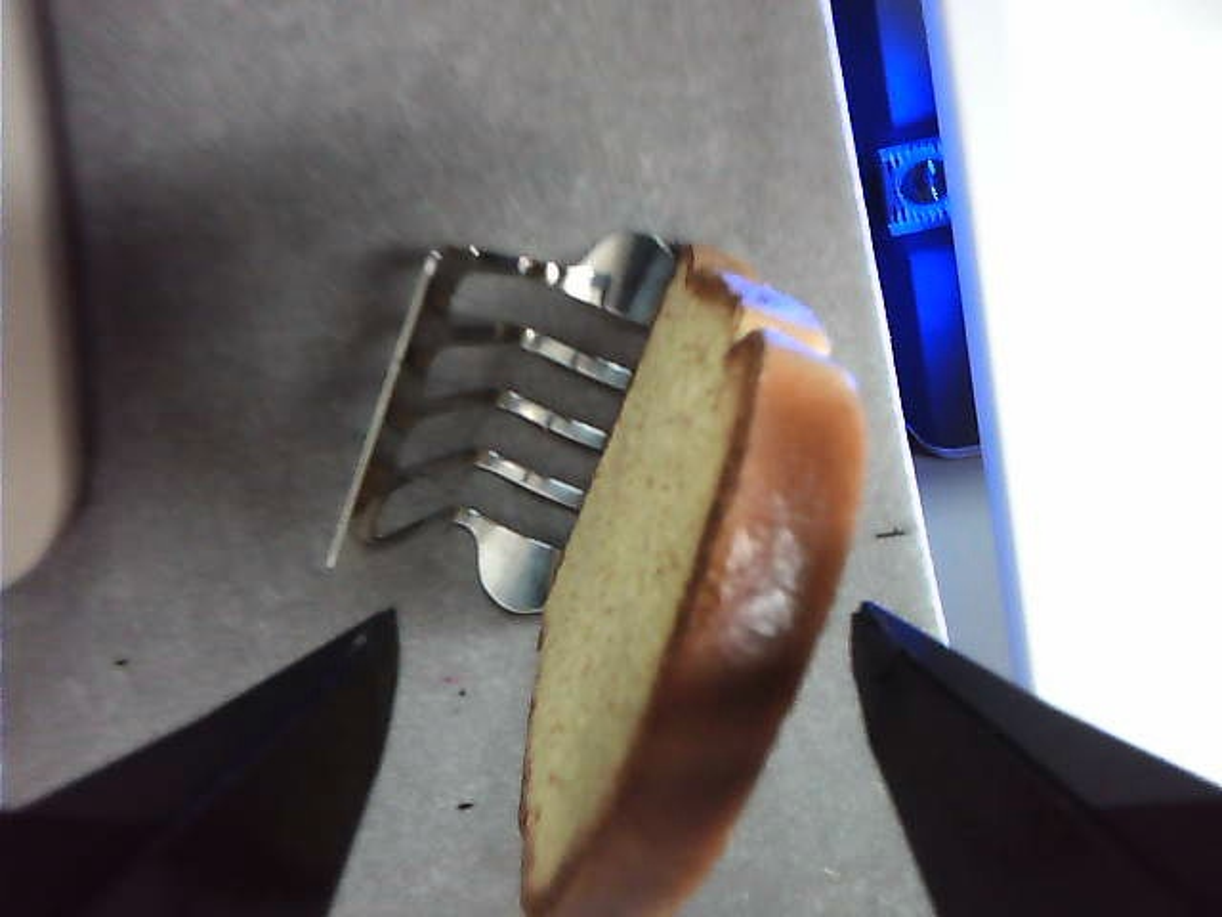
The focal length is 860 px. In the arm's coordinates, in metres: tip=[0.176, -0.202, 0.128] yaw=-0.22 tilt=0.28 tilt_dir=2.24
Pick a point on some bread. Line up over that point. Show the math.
Bread: at (669, 595)
Going straight down, the gripper lands at: (625, 635)
Offset right in the picture ≈ 0.011 m
Offset up in the picture ≈ 0.015 m
Picture right, in the arm's axes = (cos(yaw), sin(yaw)) = (cos(-0.22), sin(-0.22)) = (0.976, -0.218)
Picture up, in the arm's axes = (-sin(yaw), cos(yaw)) = (0.218, 0.976)
Move = offset right × picture right + offset up × picture up = 0.011 × (0.976, -0.218) + 0.015 × (0.218, 0.976) = (0.014, 0.012) m
Target = tip + move = (0.176, -0.202) + (0.014, 0.012) = (0.190, -0.190) m
Distance to move = √(0.014² + 0.012²) = 0.018 m
Already lined up (within 0.02 m)? 0.018 < 0.02, so yes
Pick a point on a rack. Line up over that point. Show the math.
Rack: at (531, 478)
Going straight down, the gripper lands at: (625, 635)
Offset right in the picture ≈ -0.054 m
Offset up in the picture ≈ -0.002 m
Picture right, in the arm's axes = (cos(yaw), sin(yaw)) = (cos(-0.22), sin(-0.22)) = (0.976, -0.218)
Picture up, in the arm's axes = (-sin(yaw), cos(yaw)) = (0.218, 0.976)
Move = offset right × picture right + offset up × picture up = -0.054 × (0.976, -0.218) + (-0.002) × (0.218, 0.976) = (-0.053, 0.010) m
Target = tip + move = (0.176, -0.202) + (-0.053, 0.010) = (0.123, -0.192) m
Distance to move = √((-0.053)² + 0.010²) = 0.054 m
Already lined up (within 0.02 m)? 0.054 ≥ 0.02, so no
